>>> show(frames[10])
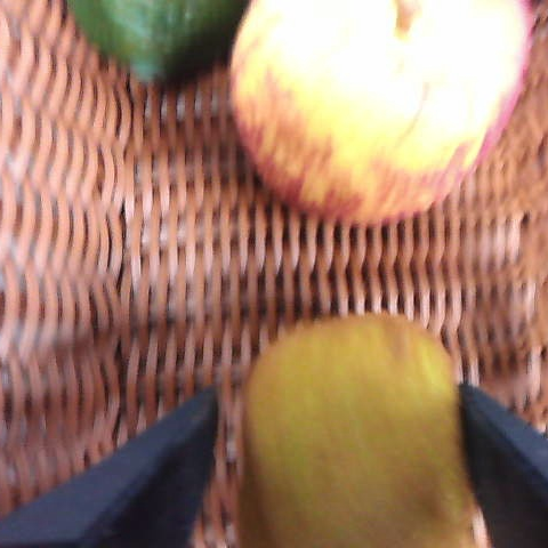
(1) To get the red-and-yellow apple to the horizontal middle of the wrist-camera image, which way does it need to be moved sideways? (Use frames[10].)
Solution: left
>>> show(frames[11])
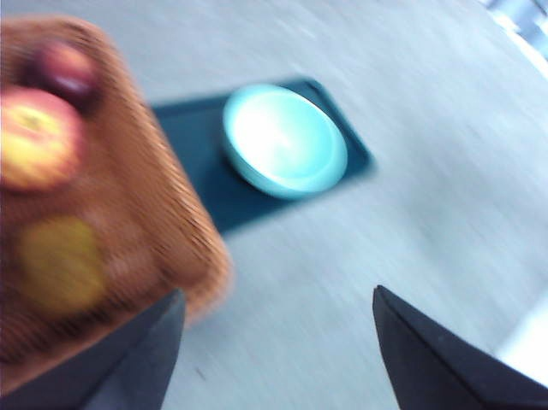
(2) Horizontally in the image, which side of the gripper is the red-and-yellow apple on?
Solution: left
